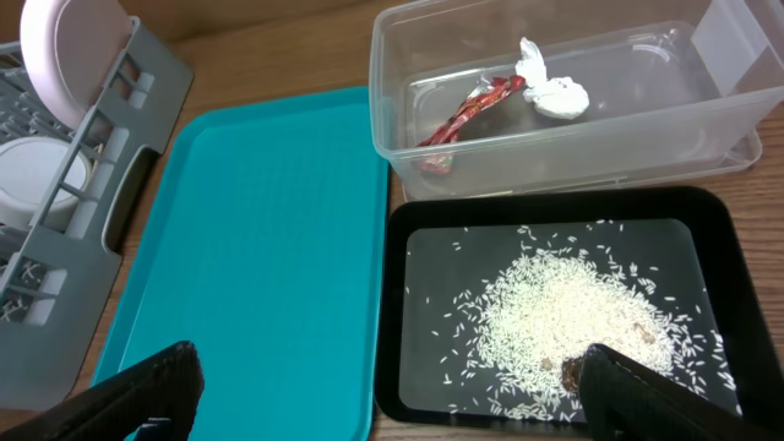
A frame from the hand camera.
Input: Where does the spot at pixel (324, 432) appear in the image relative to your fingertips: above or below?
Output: Below
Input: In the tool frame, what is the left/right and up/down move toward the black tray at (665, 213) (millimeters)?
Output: Right: 236 mm / down: 65 mm
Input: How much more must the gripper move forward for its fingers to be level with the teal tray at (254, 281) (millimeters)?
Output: 284 mm
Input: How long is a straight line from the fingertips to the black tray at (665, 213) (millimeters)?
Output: 343 mm
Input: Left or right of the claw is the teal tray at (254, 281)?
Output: Left
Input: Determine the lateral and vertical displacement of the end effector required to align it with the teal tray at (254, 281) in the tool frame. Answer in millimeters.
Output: Left: 145 mm / down: 164 mm
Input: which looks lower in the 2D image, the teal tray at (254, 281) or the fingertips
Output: The fingertips
